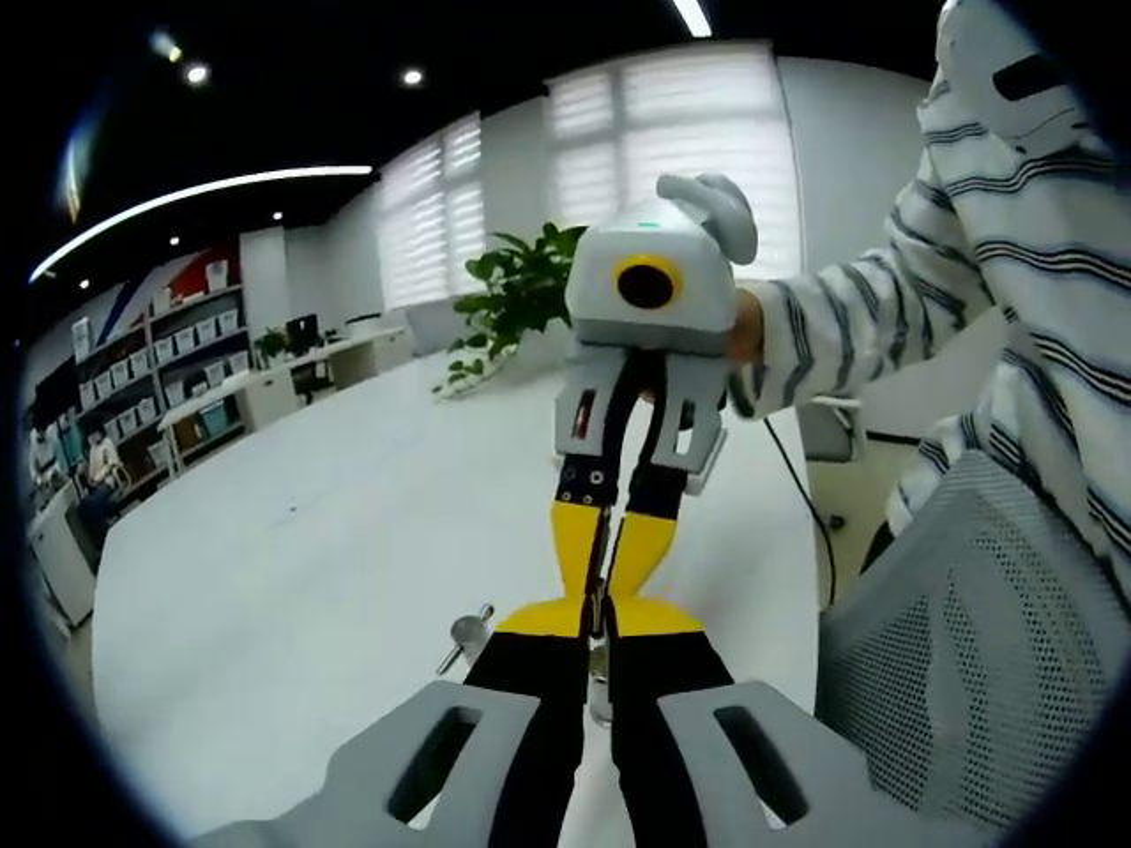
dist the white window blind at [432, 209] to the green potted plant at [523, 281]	124.3 inches
